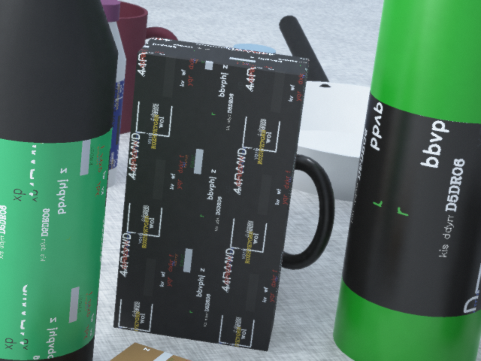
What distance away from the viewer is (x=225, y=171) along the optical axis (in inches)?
26.72

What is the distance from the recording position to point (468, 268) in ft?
2.241

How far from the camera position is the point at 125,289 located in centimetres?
70.8

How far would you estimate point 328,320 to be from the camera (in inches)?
30.02

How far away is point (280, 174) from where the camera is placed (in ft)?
2.217

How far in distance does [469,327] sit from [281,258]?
4.56 inches

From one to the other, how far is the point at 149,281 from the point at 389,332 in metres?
0.142

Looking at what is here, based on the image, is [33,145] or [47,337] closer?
[33,145]

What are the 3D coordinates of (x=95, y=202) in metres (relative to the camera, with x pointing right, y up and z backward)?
(-0.069, -0.011, -0.581)

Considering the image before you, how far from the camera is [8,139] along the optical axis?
548 millimetres

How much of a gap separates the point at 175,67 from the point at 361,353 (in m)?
0.199

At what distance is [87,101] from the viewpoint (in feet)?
1.819

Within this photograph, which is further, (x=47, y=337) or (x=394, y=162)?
(x=394, y=162)

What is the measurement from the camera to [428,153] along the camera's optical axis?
0.658 meters

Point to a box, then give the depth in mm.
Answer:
(208,191), 684 mm

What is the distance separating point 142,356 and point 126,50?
500 mm

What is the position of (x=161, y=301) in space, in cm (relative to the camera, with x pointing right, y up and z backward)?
(-4.6, -7.1, -70.8)

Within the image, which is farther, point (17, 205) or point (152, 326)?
point (152, 326)
